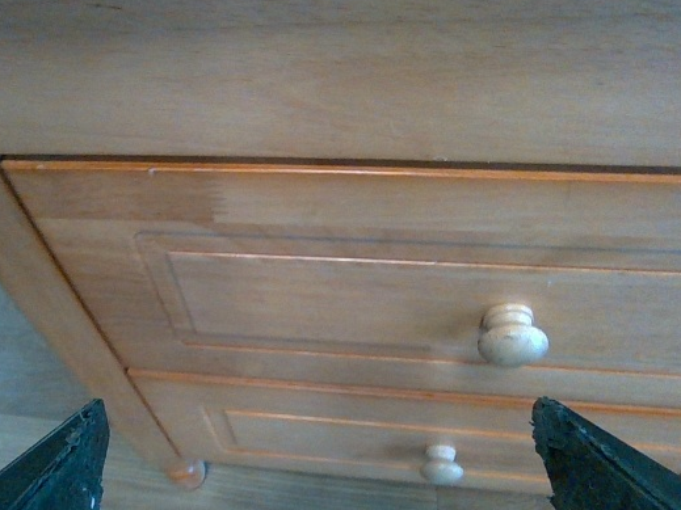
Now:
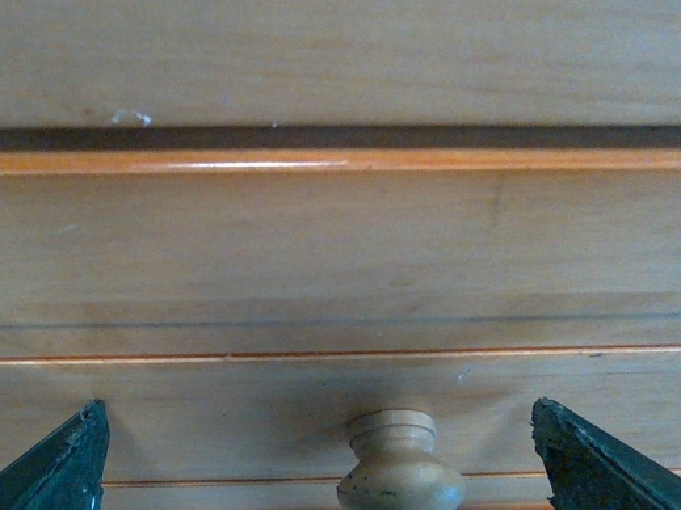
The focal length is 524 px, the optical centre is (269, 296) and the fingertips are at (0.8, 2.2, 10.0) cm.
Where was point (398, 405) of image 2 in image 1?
[513, 300]
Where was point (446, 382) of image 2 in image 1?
[541, 285]
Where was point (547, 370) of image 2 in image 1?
[596, 281]
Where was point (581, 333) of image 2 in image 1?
[613, 259]
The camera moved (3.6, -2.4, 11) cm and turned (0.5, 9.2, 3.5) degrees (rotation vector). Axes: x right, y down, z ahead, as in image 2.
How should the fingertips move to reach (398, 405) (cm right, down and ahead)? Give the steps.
Same point in image 1: (513, 300)
Lens distortion: small
Corrected for the turn = (513, 300) rotated by (-0.5, -9.2, -3.5) degrees = (417, 293)
Disparity in y = 293 - 405 = -112 px
Pixels from centre = 293 - 296 = -3 px
Depth = (focal length × move down - pixels from centre × move ahead) / disparity = (524 × (-2.4) - (-3) × 11) / (-112) = (-1257.6 - (-33)) / (-112) = -1224.6 / (-112) = 10.9 cm
Right of the camera = (x - centre x) × depth / focal length = (398 - 269) × 10.9 / 524 = 2.7 cm
Down from the camera = (y - centre y) × depth / focal length = (405 - 296) × 10.9 / 524 = 2.3 cm
Offset = (right, down, depth) - fingertips = (2.7, 2.3, 10.9) - (0.8, 2.2, 10.0) = (1.9, 0.1, 0.9) cm
Between the fingers? maybe
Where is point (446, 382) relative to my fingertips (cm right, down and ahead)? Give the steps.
Same point in image 1: (541, 285)
Lens distortion: small
Corrected for the turn = (541, 285) rotated by (-0.5, -9.2, -3.5) degrees = (441, 277)
Disparity in y = 277 - 382 = -105 px
Pixels from centre = 277 - 296 = -19 px
Depth = (focal length × move down - pixels from centre × move ahead) / disparity = (524 × (-2.4) - (-19) × 11) / (-105) = (-1257.6 - (-209)) / (-105) = -1048.6 / (-105) = 10.0 cm
Right of the camera = (x - centre x) × depth / focal length = (446 - 269) × 10.0 / 524 = 3.4 cm
Down from the camera = (y - centre y) × depth / focal length = (382 - 296) × 10.0 / 524 = 1.6 cm
Offset = (right, down, depth) - fingertips = (3.4, 1.6, 10.0) - (0.8, 2.2, 10.0) = (2.6, -0.6, 0.0) cm
Between the fingers? maybe
